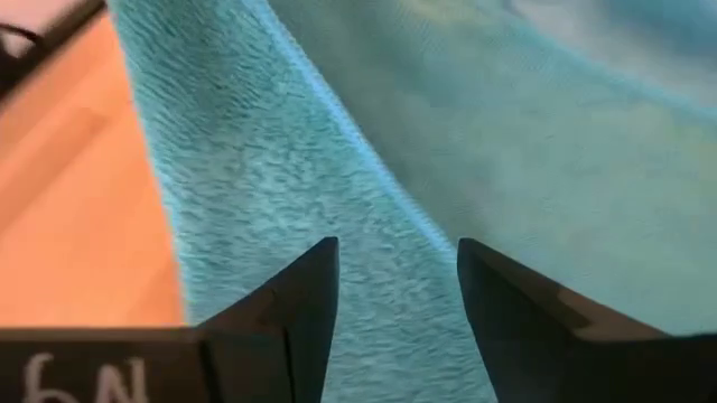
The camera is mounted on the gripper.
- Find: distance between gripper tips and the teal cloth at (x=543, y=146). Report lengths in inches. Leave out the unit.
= 3.9
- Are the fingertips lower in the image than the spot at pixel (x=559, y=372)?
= no
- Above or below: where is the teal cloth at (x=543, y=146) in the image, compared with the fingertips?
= above
